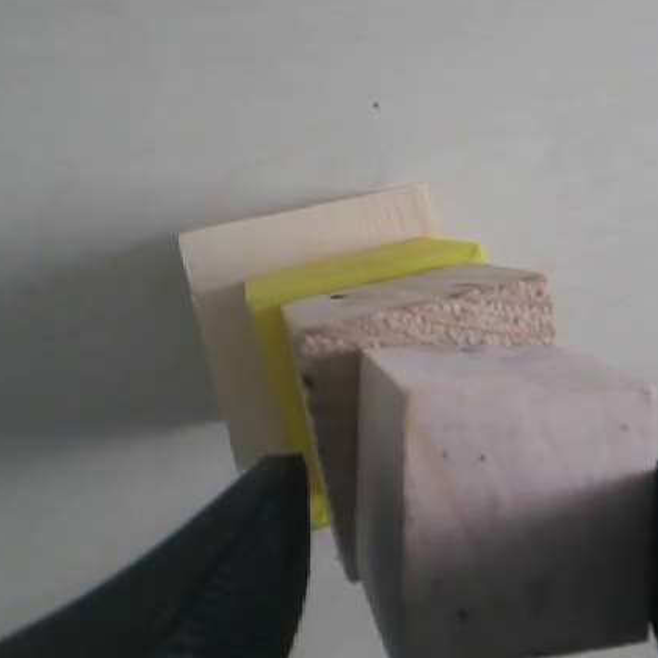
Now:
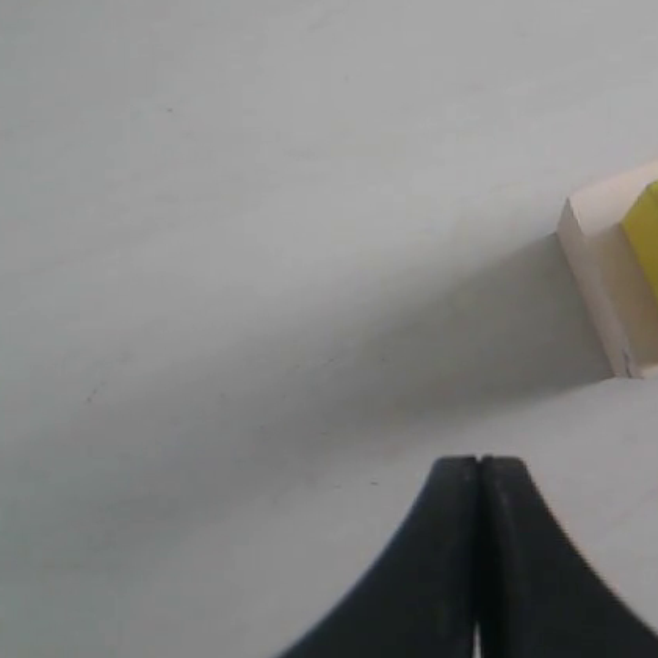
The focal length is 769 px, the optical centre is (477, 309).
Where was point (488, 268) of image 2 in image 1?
[89, 262]
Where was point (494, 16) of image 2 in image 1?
out of view
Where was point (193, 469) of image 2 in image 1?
out of view
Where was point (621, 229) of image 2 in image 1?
[244, 292]
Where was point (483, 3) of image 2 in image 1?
out of view
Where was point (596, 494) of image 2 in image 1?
hidden
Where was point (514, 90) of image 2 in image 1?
[163, 27]
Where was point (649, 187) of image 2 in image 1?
[252, 302]
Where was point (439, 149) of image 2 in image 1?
[38, 84]
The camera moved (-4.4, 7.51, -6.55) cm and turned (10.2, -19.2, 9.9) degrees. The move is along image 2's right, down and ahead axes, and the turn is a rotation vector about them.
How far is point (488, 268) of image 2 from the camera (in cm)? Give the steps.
In image 1: (89, 262)
Lens distortion: small
Corrected for the turn = (89, 262) rotated by (-10.2, 19.2, -9.9) degrees = (381, 438)
Shift in y = 438 − 268 = 170 px
Pixels from centre = 438 − 309 = 129 px
Depth = (focal length × move down − pixels from centre × move ahead) ÷ shift = (769 × 7.51 − 129 × (-6.55)) ÷ 170 = (5775.19 − (-844.95)) ÷ 170 = 6620.14 ÷ 170 = 38.9 cm
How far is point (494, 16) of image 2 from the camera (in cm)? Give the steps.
In image 1: out of view, so can't triangulate
Depth ≈ 40.1 cm
